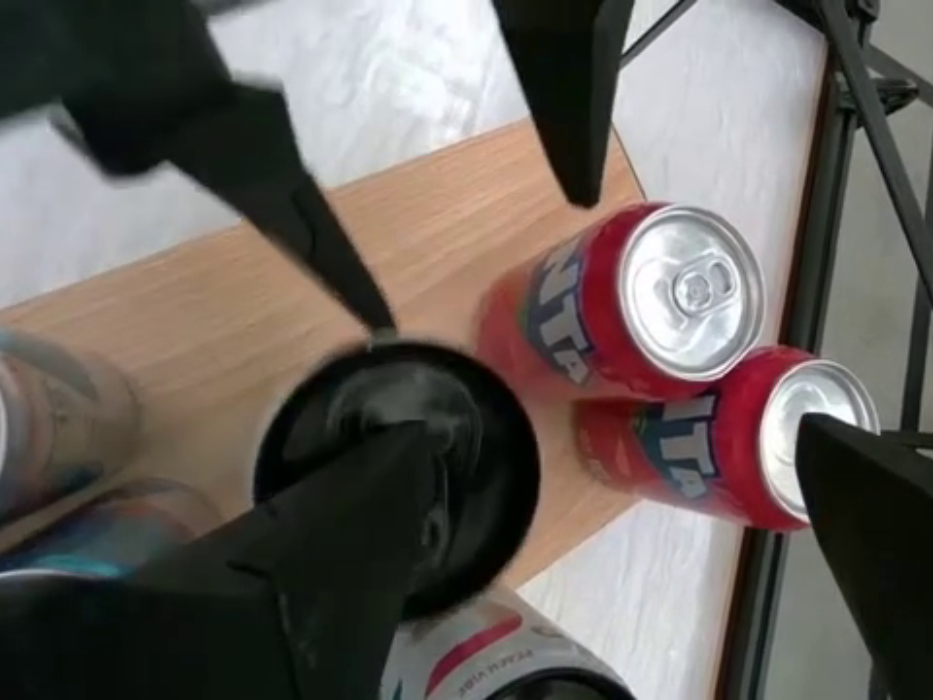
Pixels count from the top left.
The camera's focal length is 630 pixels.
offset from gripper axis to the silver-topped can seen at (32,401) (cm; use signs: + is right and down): (-11.6, -0.2)
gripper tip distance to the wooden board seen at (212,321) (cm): 19.9
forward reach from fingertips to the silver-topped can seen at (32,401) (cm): 1.9
